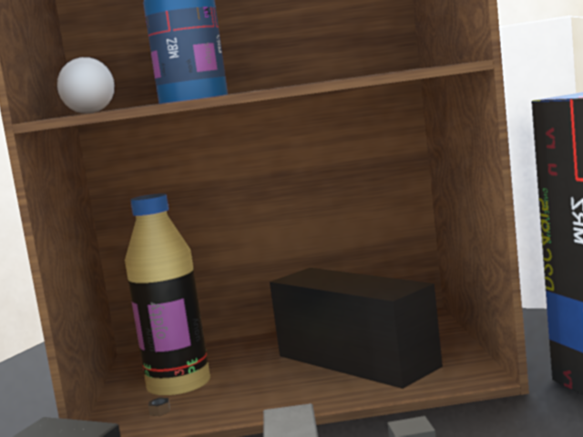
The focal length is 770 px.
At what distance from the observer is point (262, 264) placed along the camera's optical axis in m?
0.767

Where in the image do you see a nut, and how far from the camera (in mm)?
[158, 406], 605 mm

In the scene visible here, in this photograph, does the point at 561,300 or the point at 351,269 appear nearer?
the point at 561,300

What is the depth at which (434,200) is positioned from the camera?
76.0 cm

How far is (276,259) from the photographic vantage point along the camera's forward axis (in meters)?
0.767

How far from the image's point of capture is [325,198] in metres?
0.761

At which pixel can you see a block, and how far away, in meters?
(358, 324), 0.621 meters

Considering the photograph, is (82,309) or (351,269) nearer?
(82,309)

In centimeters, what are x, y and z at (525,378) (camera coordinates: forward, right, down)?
(57.7, 17.3, 11.9)

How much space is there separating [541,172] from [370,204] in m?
0.228

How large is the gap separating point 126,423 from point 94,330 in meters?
0.111

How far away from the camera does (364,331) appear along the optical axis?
2.027 ft

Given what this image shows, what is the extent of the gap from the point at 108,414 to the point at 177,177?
237mm

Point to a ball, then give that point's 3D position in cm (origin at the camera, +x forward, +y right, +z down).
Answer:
(86,85), at (57.6, -15.4, -10.0)

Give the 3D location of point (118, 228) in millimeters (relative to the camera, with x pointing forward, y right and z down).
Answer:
(751, -169, 10)

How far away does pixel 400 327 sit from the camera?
59.5cm

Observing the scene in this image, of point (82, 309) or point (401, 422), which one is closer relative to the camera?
point (401, 422)

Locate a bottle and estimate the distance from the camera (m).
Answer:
[165, 301], 0.634 m

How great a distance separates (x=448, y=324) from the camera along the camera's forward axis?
73.5cm

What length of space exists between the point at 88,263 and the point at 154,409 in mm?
161

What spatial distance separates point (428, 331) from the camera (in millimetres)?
619
